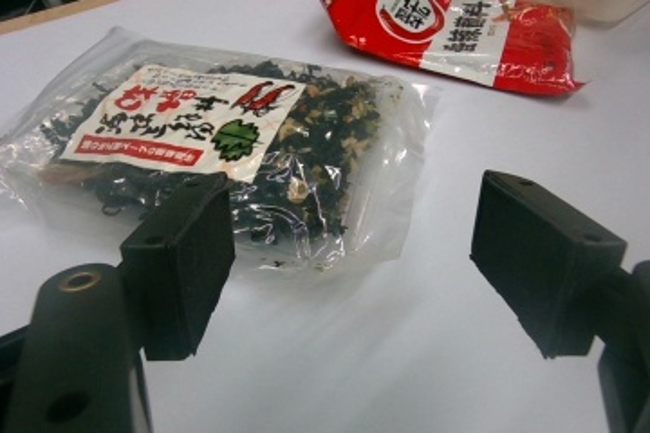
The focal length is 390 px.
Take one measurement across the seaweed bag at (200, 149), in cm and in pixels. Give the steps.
Real span ≈ 25.3 cm
Opposite edges: (19, 117), (412, 187)
Span in pixels = √((412 − 19)² + (187 − 117)²) = 399 px
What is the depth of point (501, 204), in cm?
9.6
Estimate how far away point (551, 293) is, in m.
0.081
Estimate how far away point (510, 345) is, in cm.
17.6
